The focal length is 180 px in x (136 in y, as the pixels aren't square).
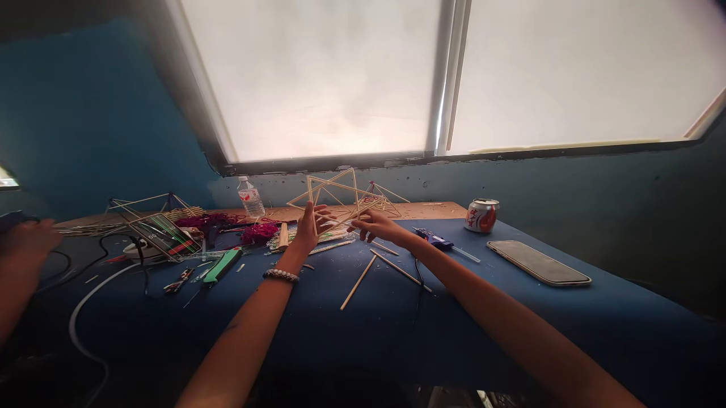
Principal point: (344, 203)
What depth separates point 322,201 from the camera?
89.9 cm

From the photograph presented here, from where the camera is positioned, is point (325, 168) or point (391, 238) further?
point (325, 168)

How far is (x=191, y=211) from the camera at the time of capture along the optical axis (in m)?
0.741

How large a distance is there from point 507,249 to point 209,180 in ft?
3.928

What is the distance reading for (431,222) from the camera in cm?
59.6

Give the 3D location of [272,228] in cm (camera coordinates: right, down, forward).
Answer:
(-21.5, 9.8, 53.6)

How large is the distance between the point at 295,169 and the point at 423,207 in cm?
60.9

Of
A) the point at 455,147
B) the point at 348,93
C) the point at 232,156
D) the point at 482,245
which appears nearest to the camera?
the point at 482,245

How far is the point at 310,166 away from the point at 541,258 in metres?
0.815

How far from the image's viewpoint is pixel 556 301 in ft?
0.869

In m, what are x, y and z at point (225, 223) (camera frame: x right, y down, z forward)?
(-0.441, 0.096, 0.667)

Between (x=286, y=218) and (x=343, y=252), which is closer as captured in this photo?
(x=343, y=252)

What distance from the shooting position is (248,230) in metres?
0.507

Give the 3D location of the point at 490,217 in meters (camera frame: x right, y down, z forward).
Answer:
(0.386, 0.049, 0.476)

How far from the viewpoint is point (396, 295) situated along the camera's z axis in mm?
304

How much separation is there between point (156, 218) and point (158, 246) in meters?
0.097

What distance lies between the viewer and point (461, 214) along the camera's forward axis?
65.6cm

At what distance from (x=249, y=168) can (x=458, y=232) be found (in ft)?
2.993

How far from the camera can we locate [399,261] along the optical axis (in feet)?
1.315

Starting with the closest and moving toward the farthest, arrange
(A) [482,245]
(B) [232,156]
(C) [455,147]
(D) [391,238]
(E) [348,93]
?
(D) [391,238] → (A) [482,245] → (E) [348,93] → (C) [455,147] → (B) [232,156]

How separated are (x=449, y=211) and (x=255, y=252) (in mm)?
677

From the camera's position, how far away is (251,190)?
71.1 cm

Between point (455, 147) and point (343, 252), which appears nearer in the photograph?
point (343, 252)
